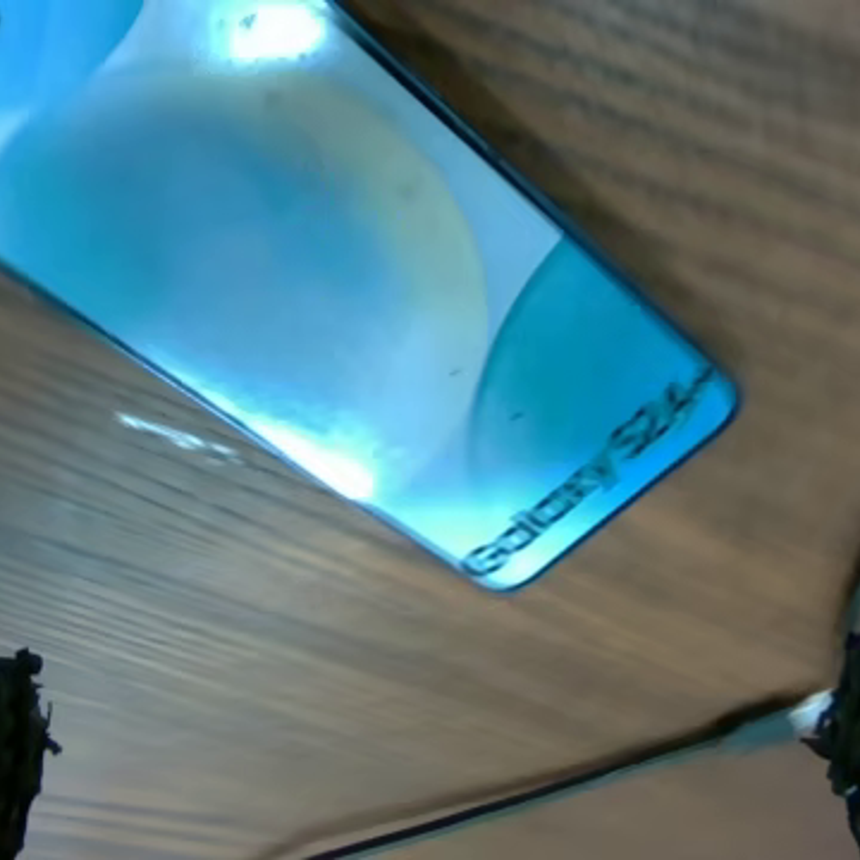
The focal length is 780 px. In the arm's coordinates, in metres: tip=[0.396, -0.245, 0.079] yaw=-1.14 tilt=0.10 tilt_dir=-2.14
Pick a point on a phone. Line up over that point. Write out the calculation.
Phone: pixel (189, 156)
Going straight down, the gripper lands at: (389, 408)
Offset right in the picture ≈ -0.033 m
Offset up in the picture ≈ 0.050 m
Picture right, in the arm's axes = (cos(yaw), sin(yaw)) = (cos(-1.14), sin(-1.14)) = (0.418, -0.909)
Picture up, in the arm's axes = (-sin(yaw), cos(yaw)) = (0.909, 0.418)
Move = offset right * picture right + offset up * picture up = -0.033 * (0.418, -0.909) + 0.050 * (0.909, 0.418) = (0.032, 0.051) m
New position = tip + move = (0.396, -0.245) + (0.032, 0.051) = (0.428, -0.194) m
Distance to move = sqrt(0.032^2 + 0.051^2) = 0.060 m
Lined up to begin with (within 0.02 m)? 0.060 >= 0.02, so no
